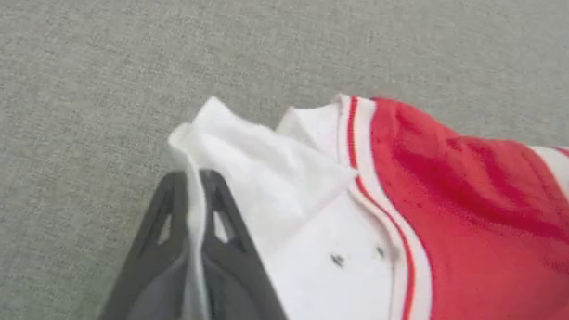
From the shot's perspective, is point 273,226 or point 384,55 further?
point 384,55

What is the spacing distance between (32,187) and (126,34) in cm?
8.6

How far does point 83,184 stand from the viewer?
0.154m

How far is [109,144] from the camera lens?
0.542 ft

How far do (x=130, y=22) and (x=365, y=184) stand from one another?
0.410 feet

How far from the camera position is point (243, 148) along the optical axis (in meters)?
0.165

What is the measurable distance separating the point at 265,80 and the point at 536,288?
13.2 centimetres

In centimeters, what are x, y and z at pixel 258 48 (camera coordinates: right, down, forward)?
(-1.2, -5.3, 21.8)

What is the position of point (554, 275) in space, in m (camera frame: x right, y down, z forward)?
(0.100, 0.044, 0.198)

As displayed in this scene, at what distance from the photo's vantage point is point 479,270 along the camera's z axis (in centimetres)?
18.7

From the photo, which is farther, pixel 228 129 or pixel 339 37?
pixel 339 37

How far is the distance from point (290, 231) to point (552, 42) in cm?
23.4

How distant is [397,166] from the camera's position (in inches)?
7.88

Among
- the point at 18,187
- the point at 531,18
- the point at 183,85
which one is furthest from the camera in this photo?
the point at 531,18

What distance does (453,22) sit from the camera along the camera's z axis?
11.14 inches

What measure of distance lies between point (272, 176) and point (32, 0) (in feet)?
0.456

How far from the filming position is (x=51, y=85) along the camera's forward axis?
0.170 metres

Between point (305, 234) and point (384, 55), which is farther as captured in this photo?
point (384, 55)

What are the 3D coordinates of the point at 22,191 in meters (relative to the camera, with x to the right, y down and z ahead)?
(-0.091, 0.011, 0.145)

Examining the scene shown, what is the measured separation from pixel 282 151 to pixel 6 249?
10.1 centimetres

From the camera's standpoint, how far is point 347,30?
24.7 cm

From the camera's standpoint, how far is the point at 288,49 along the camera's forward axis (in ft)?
0.734

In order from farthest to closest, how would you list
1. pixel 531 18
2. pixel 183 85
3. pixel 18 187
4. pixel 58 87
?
pixel 531 18
pixel 183 85
pixel 58 87
pixel 18 187
